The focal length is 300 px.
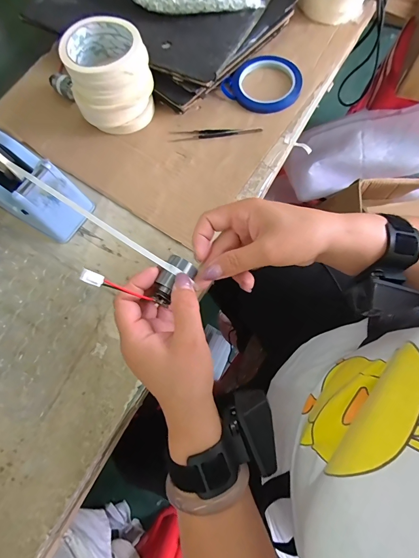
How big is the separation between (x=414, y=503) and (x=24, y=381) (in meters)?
0.37

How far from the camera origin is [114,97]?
38.0 cm

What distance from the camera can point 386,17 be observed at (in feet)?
4.60

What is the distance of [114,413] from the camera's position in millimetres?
340

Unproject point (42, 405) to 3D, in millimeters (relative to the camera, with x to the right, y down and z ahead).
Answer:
(-190, 144, 342)

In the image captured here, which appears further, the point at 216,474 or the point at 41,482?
the point at 41,482

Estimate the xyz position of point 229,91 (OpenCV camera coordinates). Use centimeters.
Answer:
(3.0, -27.8, 44.5)

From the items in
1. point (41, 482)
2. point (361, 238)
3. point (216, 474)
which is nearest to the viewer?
point (216, 474)

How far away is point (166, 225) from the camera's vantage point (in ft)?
1.31

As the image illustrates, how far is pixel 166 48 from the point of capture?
0.42m

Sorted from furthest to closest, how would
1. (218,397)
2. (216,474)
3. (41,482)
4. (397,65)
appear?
(397,65)
(218,397)
(41,482)
(216,474)

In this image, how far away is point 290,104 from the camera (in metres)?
0.44

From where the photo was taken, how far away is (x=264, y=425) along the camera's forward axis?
0.26m

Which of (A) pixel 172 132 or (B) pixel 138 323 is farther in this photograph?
(A) pixel 172 132

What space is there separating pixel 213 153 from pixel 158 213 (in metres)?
0.12

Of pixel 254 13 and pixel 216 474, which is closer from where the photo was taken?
pixel 216 474

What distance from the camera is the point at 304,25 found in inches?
19.02

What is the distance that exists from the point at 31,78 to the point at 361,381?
0.62m

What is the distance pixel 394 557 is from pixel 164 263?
232 millimetres

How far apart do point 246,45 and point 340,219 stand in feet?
1.10

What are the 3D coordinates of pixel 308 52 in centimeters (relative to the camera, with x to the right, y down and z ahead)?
(15.3, -35.0, 46.2)

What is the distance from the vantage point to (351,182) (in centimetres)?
92.6

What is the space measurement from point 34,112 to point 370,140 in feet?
2.77
